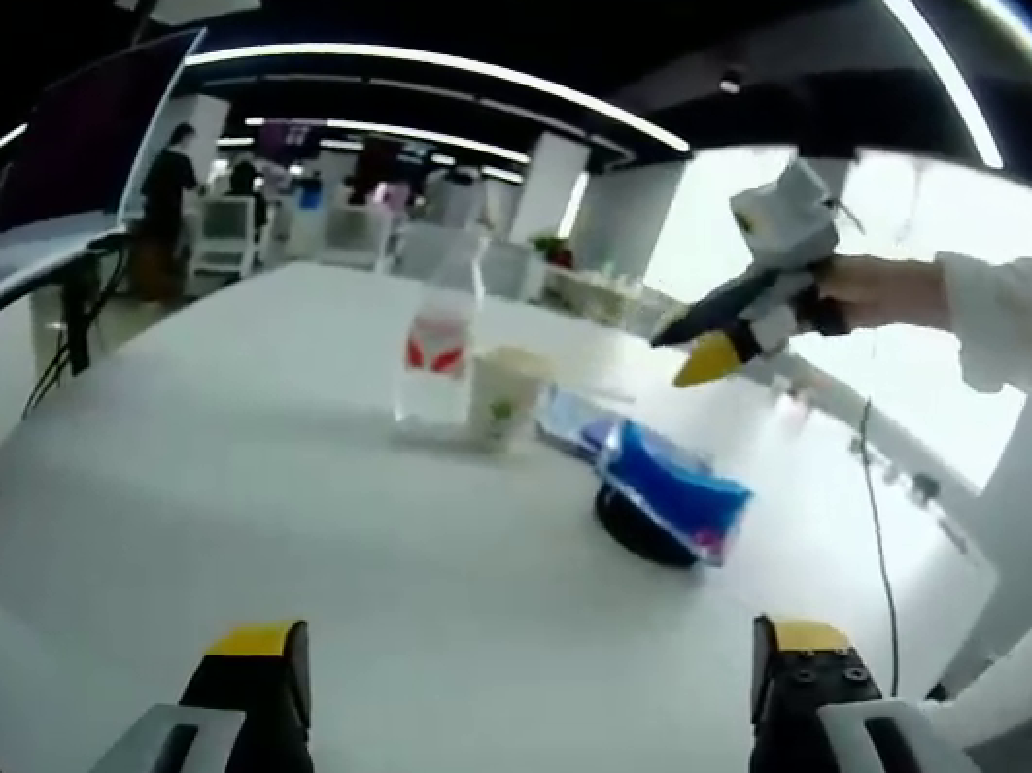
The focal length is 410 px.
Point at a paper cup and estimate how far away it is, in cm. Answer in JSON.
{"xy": [510, 377], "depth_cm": 32.9}
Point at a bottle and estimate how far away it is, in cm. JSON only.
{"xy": [432, 387], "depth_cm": 32.5}
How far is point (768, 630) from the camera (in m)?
0.088
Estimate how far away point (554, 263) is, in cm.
334.2
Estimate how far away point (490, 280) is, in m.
1.343
